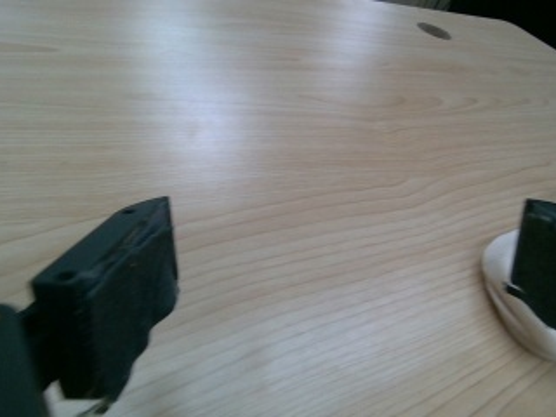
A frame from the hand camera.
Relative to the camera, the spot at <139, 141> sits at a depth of 20.4 cm.
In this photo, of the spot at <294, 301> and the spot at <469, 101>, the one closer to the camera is the spot at <294, 301>.
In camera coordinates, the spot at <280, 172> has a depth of 21.1 cm.
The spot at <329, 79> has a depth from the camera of 30.6 cm.
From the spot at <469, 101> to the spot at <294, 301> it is 28.9 cm.
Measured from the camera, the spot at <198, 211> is 17.9 cm away.
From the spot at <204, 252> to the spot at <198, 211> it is 2.4 cm.
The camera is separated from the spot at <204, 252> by 16.3 cm.
